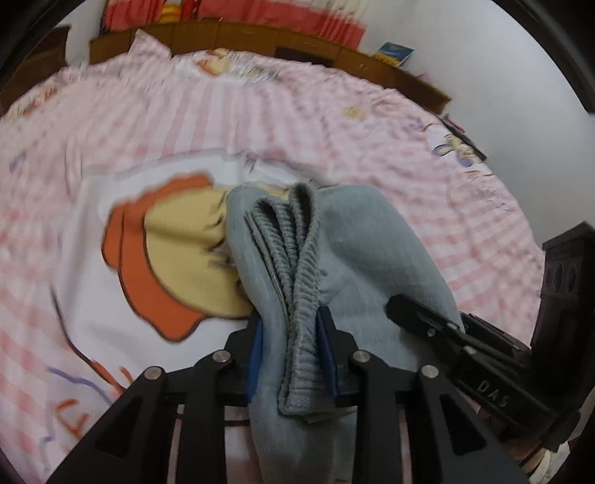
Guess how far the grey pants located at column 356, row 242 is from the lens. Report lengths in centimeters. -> about 14.0 centimeters
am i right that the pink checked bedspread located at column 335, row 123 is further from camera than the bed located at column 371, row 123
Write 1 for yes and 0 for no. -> 0
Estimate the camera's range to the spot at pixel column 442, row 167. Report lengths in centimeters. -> about 40.2 centimeters
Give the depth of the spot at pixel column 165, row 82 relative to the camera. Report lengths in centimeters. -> about 32.5 centimeters
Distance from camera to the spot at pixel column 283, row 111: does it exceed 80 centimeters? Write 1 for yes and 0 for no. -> 0
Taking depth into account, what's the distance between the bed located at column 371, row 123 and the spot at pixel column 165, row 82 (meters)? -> about 0.468 meters
